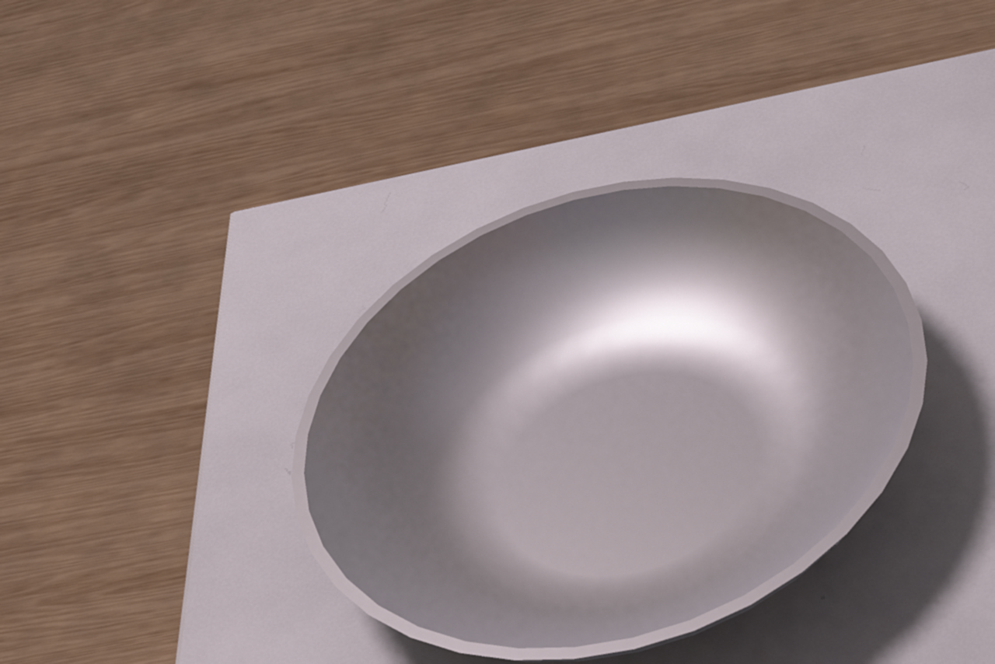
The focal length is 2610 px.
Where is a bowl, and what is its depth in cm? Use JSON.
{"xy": [609, 420], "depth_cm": 60.9}
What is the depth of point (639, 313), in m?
0.63
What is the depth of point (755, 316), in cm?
61.3
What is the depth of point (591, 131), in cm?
215.7
